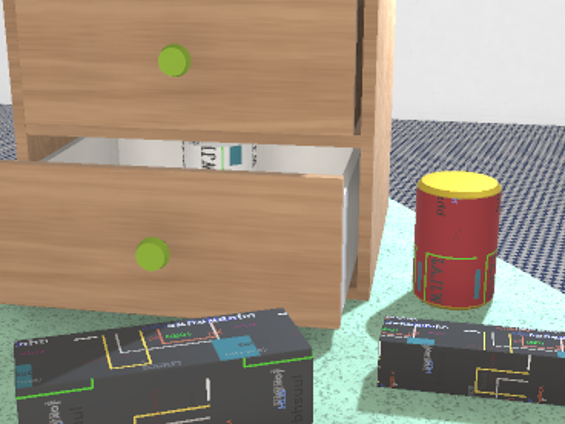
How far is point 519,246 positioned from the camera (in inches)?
107.79

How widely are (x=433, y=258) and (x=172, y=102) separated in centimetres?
26.7

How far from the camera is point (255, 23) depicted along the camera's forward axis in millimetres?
750

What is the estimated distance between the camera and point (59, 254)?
0.76 m

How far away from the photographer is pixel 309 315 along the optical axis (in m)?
0.74

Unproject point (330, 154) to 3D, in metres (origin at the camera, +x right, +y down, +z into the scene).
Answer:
(0.053, -0.063, 0.988)

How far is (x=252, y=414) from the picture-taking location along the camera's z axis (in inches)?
23.15

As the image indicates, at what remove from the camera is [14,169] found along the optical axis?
2.432 ft

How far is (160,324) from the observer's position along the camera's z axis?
62.0 cm

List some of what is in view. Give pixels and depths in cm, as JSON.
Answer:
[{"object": "box", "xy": [160, 392], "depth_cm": 56.4}, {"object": "can", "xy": [456, 240], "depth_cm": 77.8}]

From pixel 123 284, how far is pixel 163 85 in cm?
17.6

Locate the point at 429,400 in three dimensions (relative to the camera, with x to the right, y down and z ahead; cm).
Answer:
(10.6, 13.6, 65.4)

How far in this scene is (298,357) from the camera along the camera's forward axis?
1.919ft
